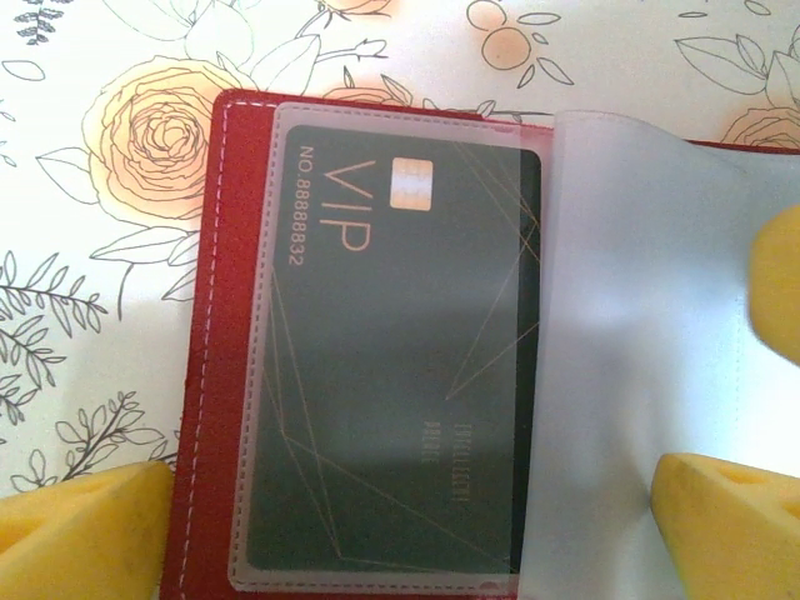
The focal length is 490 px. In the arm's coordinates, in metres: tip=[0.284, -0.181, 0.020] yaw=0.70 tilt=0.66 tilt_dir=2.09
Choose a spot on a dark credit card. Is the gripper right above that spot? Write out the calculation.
Dark credit card: pixel (388, 363)
Where the gripper would land: (413, 479)
Error right in the image ≈ -0.005 m
Error up in the image ≈ 0.022 m
Image right, in the arm's axes = (cos(yaw), sin(yaw)) = (cos(0.70), sin(0.70)) = (0.765, 0.644)
Image up, in the arm's axes = (-sin(yaw), cos(yaw)) = (-0.644, 0.765)
Move = error right × image right + error up × image up = -0.005 × (0.765, 0.644) + 0.022 × (-0.644, 0.765) = (-0.018, 0.014) m
Goal = tip + move = (0.284, -0.181) + (-0.018, 0.014) = (0.266, -0.167) m
Distance to move = √((-0.018)² + 0.014²) = 0.023 m
Lined up (within 0.02 m)? 0.023 ≥ 0.02, so no
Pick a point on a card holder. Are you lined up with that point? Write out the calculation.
Card holder: pixel (206, 375)
Where the gripper would land: (413, 479)
Error right in the image ≈ -0.039 m
Error up in the image ≈ 0.020 m
Image right, in the arm's axes = (cos(yaw), sin(yaw)) = (cos(0.70), sin(0.70)) = (0.765, 0.644)
Image up, in the arm's axes = (-sin(yaw), cos(yaw)) = (-0.644, 0.765)
Move = error right × image right + error up × image up = -0.039 × (0.765, 0.644) + 0.020 × (-0.644, 0.765) = (-0.043, -0.010) m
Goal = tip + move = (0.284, -0.181) + (-0.043, -0.010) = (0.241, -0.191) m
Distance to move = √((-0.043)² + (-0.010)²) = 0.044 m
Lined up (within 0.02 m)? 0.044 ≥ 0.02, so no
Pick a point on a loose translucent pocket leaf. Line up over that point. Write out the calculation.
Loose translucent pocket leaf: pixel (650, 313)
Where the gripper would land: (413, 479)
Error right in the image ≈ 0.047 m
Error up in the image ≈ 0.031 m
Image right, in the arm's axes = (cos(yaw), sin(yaw)) = (cos(0.70), sin(0.70)) = (0.765, 0.644)
Image up, in the arm's axes = (-sin(yaw), cos(yaw)) = (-0.644, 0.765)
Move = error right × image right + error up × image up = 0.047 × (0.765, 0.644) + 0.031 × (-0.644, 0.765) = (0.016, 0.054) m
Goal = tip + move = (0.284, -0.181) + (0.016, 0.054) = (0.300, -0.127) m
Distance to move = √(0.016² + 0.054²) = 0.056 m
Already lined up (within 0.02 m)? 0.056 ≥ 0.02, so no
